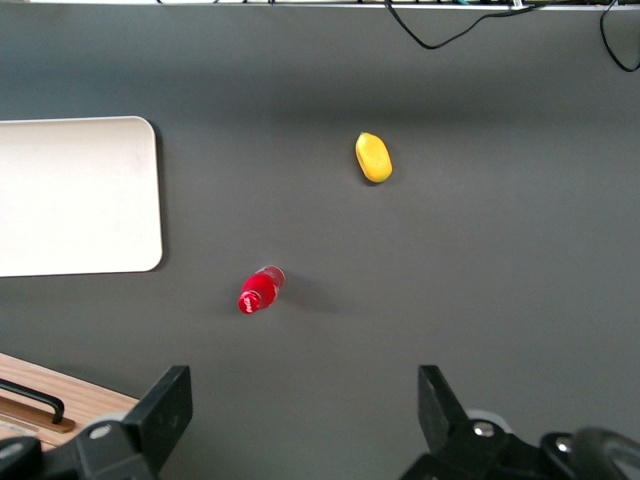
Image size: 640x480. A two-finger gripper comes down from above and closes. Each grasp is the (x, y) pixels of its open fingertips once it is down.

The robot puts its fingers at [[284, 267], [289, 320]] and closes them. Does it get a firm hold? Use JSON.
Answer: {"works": false, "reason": "misses"}

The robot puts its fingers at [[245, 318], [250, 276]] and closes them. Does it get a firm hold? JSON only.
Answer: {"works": true}

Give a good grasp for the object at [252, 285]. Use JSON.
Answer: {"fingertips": [[251, 271], [258, 324]]}

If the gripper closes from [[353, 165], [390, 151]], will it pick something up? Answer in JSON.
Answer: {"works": true}

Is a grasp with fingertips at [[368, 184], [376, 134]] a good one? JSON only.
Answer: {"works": true}

